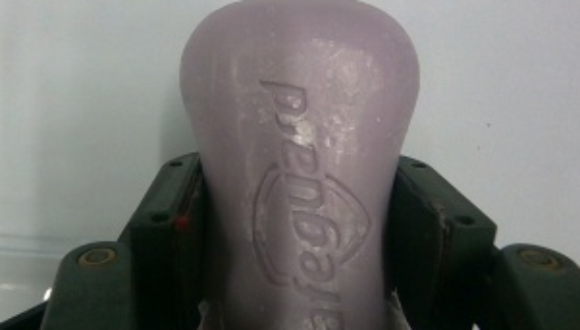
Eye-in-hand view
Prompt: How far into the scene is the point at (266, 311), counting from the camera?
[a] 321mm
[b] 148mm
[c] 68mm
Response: c

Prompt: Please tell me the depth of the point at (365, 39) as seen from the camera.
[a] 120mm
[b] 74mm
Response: b

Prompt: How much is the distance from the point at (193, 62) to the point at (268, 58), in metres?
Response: 0.016m

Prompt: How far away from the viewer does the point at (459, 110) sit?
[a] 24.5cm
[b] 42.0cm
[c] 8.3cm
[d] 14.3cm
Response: d

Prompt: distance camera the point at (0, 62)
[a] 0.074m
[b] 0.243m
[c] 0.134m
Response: c

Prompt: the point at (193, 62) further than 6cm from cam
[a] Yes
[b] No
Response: a

